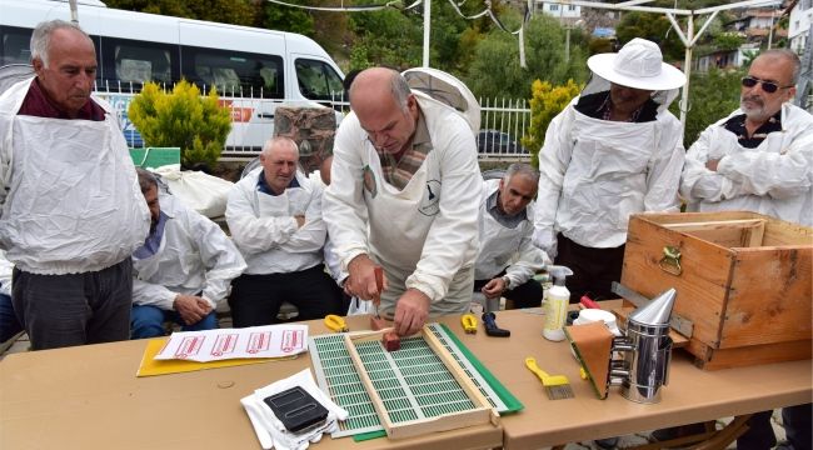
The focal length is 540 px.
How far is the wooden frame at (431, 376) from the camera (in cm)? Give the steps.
Edges: (345, 335), (497, 423)
Real size across the line of sight ≈ 43.5 cm
Apparent size = √((497 − 345)² + (423 − 335)²) = 176 px
Depth = focal length × real size ÷ apparent size = 540 × 43.5 ÷ 176 = 133.5 cm
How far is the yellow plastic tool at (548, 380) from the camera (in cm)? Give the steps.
Edges: (531, 357), (562, 399)
Real size across the line of sight ≈ 14.5 cm
Apparent size = √((562 − 531)² + (399 − 357)²) = 52 px
Depth = focal length × real size ÷ apparent size = 540 × 14.5 ÷ 52 = 150.6 cm
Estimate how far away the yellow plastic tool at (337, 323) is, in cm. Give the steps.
Edges: (324, 324), (346, 324)
Real size across the line of sight ≈ 7.9 cm
Apparent size = 346 − 324 = 22 px
Depth = focal length × real size ÷ apparent size = 540 × 7.9 ÷ 22 = 193.9 cm
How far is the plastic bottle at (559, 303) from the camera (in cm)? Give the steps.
Edges: (560, 265), (552, 341)
Real size across the line of sight ≈ 25.7 cm
Apparent size = √((560 − 552)² + (341 − 265)²) = 76 px
Depth = focal length × real size ÷ apparent size = 540 × 25.7 ÷ 76 = 182.6 cm
